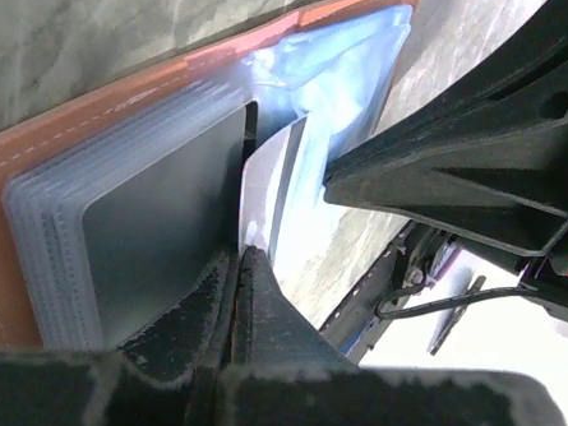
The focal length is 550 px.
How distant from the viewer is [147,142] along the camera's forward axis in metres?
0.109

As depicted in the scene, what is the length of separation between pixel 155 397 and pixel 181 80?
91 mm

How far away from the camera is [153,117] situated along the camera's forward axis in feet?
0.371

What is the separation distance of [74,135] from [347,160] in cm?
10.7

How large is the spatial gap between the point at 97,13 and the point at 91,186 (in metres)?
0.032

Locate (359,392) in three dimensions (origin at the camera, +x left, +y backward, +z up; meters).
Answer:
(-0.004, -0.033, -0.011)

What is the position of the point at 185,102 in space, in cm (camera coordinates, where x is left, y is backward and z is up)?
(2.1, -11.8, 2.4)

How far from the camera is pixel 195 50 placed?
12.3 centimetres

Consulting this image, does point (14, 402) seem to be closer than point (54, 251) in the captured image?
Yes

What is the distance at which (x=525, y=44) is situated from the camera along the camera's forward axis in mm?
168

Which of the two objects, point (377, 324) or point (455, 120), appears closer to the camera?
point (455, 120)

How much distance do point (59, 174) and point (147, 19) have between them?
0.118 ft

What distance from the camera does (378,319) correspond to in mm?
414

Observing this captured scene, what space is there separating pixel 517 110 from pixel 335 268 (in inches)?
5.62

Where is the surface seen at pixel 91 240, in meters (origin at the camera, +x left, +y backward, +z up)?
(0.035, -0.100, -0.005)

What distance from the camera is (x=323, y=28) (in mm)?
157

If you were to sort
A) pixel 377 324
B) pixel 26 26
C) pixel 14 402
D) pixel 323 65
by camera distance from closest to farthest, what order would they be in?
pixel 14 402
pixel 26 26
pixel 323 65
pixel 377 324

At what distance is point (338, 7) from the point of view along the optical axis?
0.533 ft

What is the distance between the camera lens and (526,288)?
1.311 ft

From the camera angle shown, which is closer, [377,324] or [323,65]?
[323,65]

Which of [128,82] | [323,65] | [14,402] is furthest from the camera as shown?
[323,65]

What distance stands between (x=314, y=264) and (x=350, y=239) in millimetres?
35

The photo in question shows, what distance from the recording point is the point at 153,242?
120 millimetres
